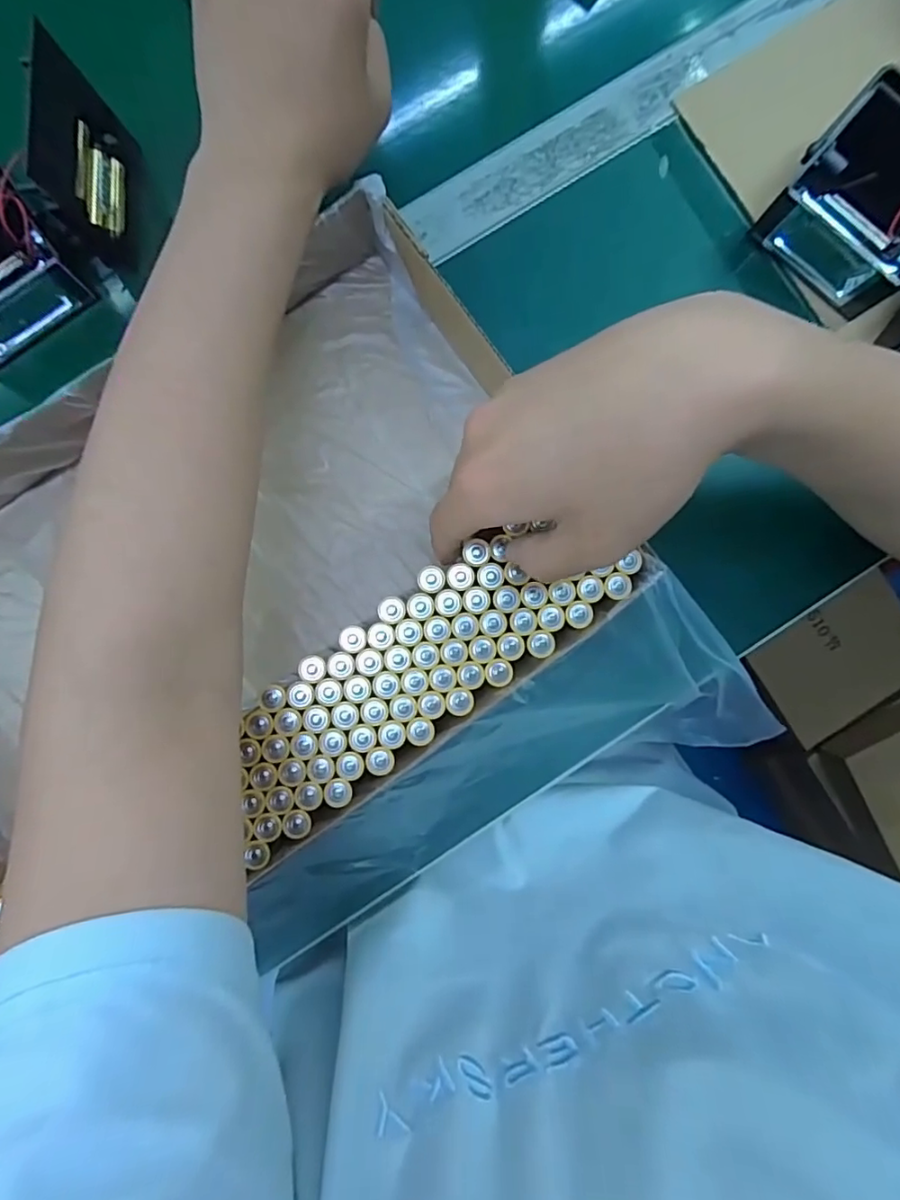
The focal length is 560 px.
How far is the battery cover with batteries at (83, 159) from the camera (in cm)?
31.2
